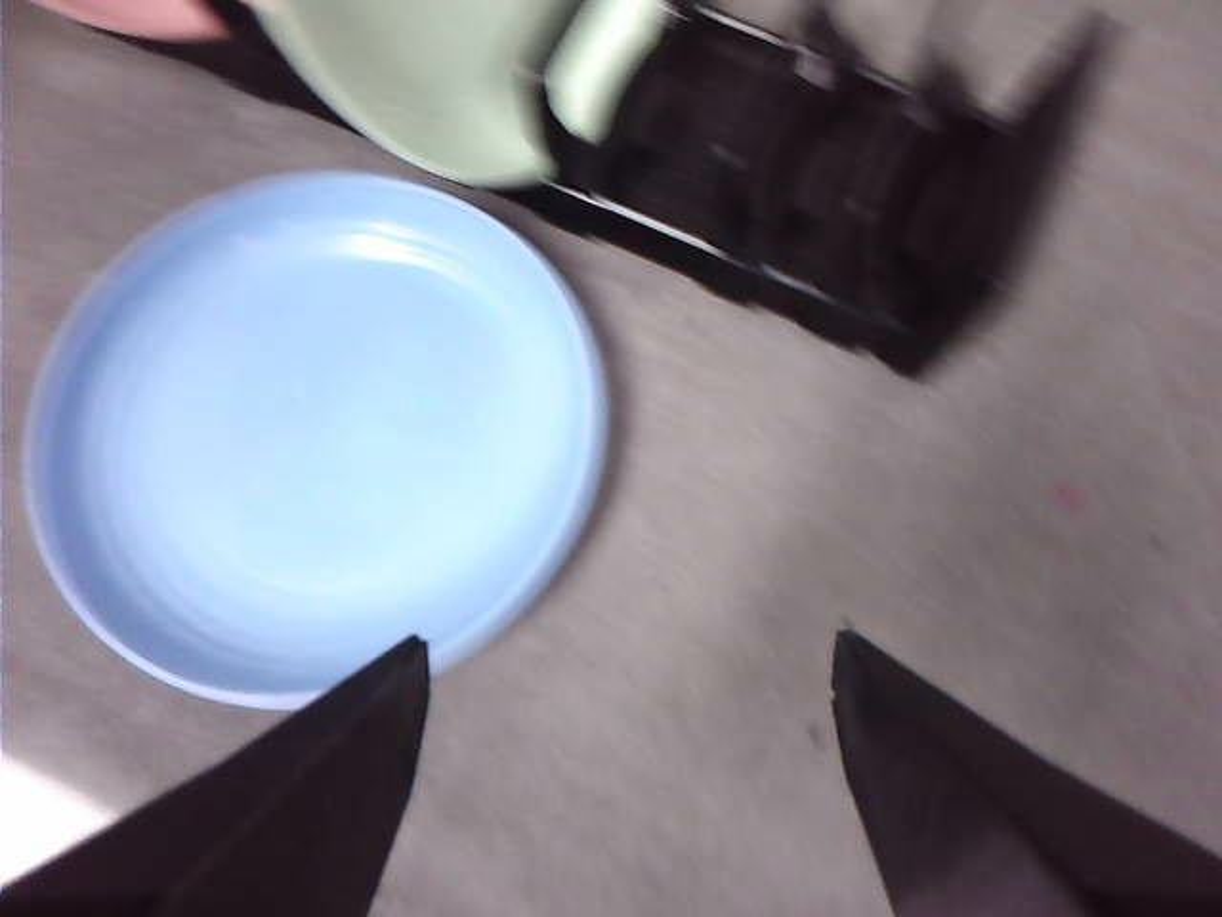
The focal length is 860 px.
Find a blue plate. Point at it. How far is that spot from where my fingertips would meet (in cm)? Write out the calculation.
Where the fingertips would meet: at (633, 662), depth ≈ 12.3 cm
Blue plate: at (308, 430), depth ≈ 33.1 cm
Ahead = object depth − fingertip depth = 33.1 − 12.3 = 20.8 cm
Right of the fingertips ≈ -12.3 cm
Down from the fingertips ≈ -3.9 cm
Total distance = √(ahead² + right² + down²) = √(20.8² + (-12.3)² + (-3.9)²) = 24.5 cm
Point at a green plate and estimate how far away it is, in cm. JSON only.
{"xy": [442, 65], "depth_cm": 32.1}
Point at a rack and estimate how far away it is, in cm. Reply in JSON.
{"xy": [821, 182], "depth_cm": 35.2}
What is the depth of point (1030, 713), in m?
0.307
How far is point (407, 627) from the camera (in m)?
0.303
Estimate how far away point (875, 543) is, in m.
0.324
